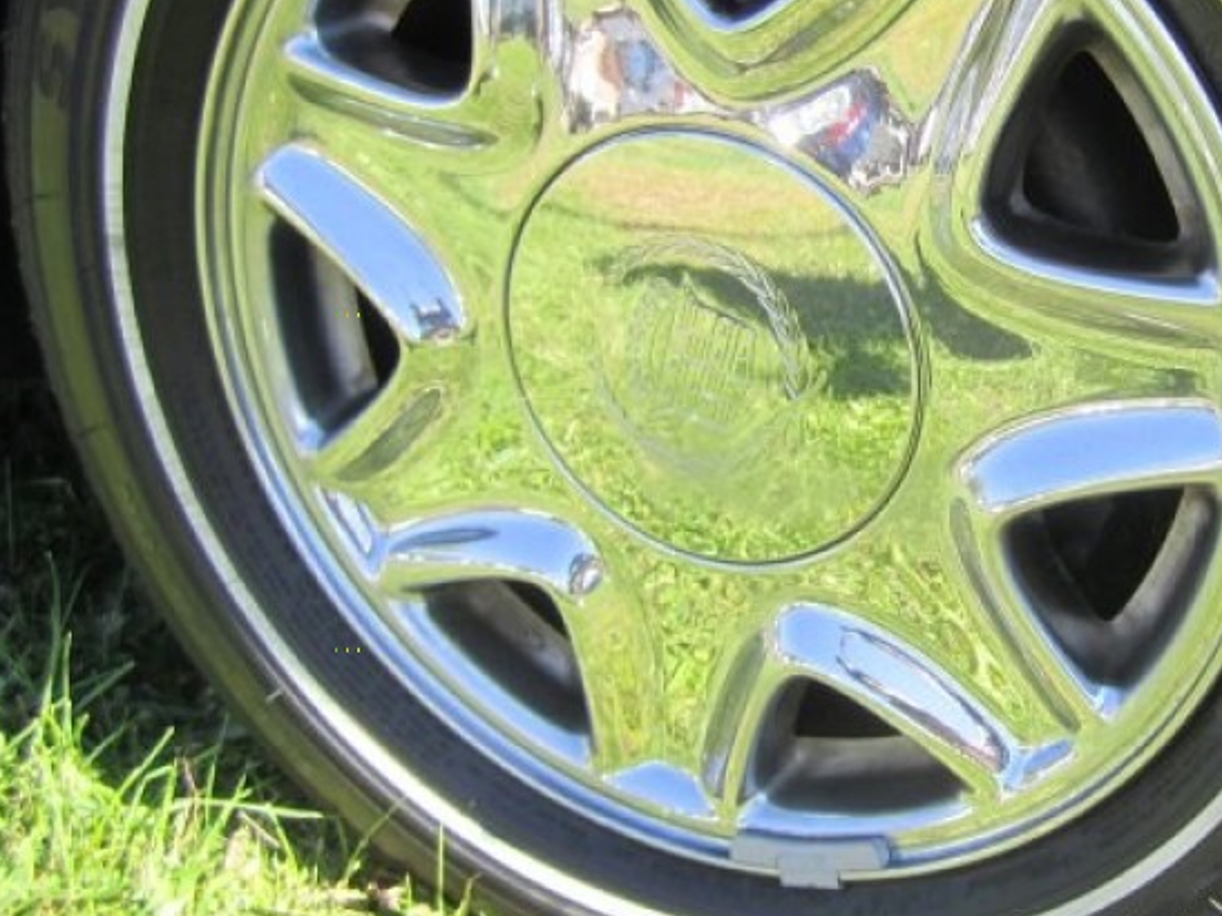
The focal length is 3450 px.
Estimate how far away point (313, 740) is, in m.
1.36
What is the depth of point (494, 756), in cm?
134.1
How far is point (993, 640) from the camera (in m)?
1.24
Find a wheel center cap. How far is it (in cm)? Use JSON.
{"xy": [715, 349], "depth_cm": 123.5}
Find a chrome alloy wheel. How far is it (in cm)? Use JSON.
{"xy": [740, 300], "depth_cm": 122.4}
